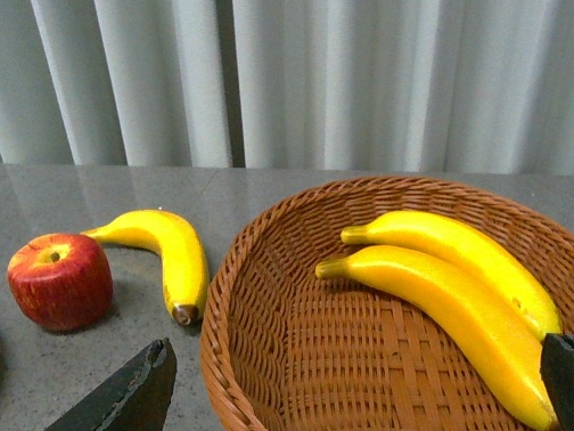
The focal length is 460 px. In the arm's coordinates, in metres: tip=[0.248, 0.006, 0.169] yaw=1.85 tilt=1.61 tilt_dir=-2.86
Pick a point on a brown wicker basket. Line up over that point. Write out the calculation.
Brown wicker basket: at (349, 400)
Going straight down, the gripper lands: below the image
Error right in the image ~ 0.012 m
Error up in the image ~ 0.121 m
Image right, in the arm's axes = (cos(yaw), sin(yaw)) = (cos(1.85), sin(1.85)) = (-0.276, 0.961)
Image up, in the arm's axes = (-sin(yaw), cos(yaw)) = (-0.961, -0.276)
Move = error right * image right + error up * image up = 0.012 * (-0.276, 0.961) + 0.121 * (-0.961, -0.276) = (-0.120, -0.022) m
Target = tip + move = (0.248, 0.006) + (-0.120, -0.022) = (0.128, -0.016) m
Distance to move = sqrt((-0.120)**2 + (-0.022)**2) = 0.122 m
Lined up to begin with (within 0.02 m)? 0.122 >= 0.02, so no
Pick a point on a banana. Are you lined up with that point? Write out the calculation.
Banana: at (450, 240)
Going straight down, the gripper lands: below the image
Error right in the image ~ 0.103 m
Error up in the image ~ 0.249 m
Image right, in the arm's axes = (cos(yaw), sin(yaw)) = (cos(1.85), sin(1.85)) = (-0.276, 0.961)
Image up, in the arm's axes = (-sin(yaw), cos(yaw)) = (-0.961, -0.276)
Move = error right * image right + error up * image up = 0.103 * (-0.276, 0.961) + 0.249 * (-0.961, -0.276) = (-0.268, 0.030) m
Target = tip + move = (0.248, 0.006) + (-0.268, 0.030) = (-0.020, 0.036) m
Distance to move = sqrt((-0.268)**2 + 0.030**2) = 0.270 m
Lined up (within 0.02 m)? 0.270 >= 0.02, so no
